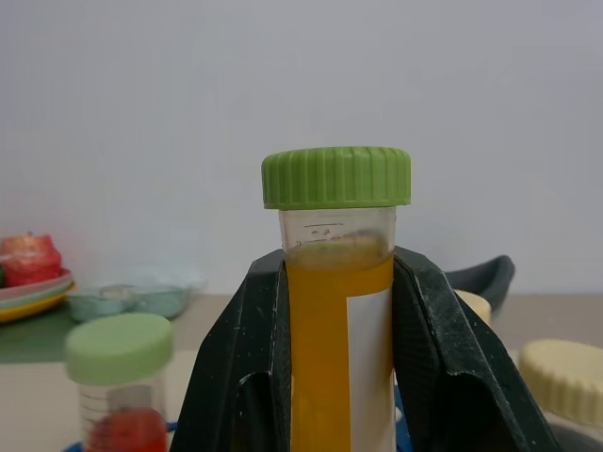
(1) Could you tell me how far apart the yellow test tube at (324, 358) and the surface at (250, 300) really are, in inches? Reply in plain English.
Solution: That's roughly 0.8 inches.
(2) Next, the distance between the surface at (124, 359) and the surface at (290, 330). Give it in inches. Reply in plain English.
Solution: Roughly 3.0 inches.
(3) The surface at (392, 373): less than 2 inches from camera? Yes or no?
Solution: No
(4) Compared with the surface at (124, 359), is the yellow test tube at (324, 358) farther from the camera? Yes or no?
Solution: No
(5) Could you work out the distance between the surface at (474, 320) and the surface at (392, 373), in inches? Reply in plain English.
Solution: About 1.2 inches.
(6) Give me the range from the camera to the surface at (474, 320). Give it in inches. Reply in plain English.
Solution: The depth is 2.5 inches.
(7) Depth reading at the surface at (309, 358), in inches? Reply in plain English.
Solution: 3.1 inches, roughly.
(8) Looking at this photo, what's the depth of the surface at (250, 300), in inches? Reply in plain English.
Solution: 2.8 inches from the camera.
